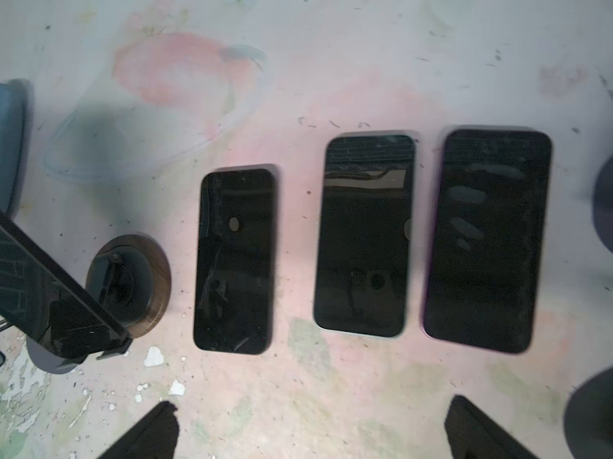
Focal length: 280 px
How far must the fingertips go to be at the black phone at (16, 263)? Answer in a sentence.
The black phone at (16, 263) is 196 millimeters away.

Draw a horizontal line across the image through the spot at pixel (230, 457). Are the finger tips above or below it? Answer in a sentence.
In the image, the finger tips are above the spot at pixel (230, 457).

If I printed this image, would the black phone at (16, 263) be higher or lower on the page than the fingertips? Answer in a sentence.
The black phone at (16, 263) is higher in the image.

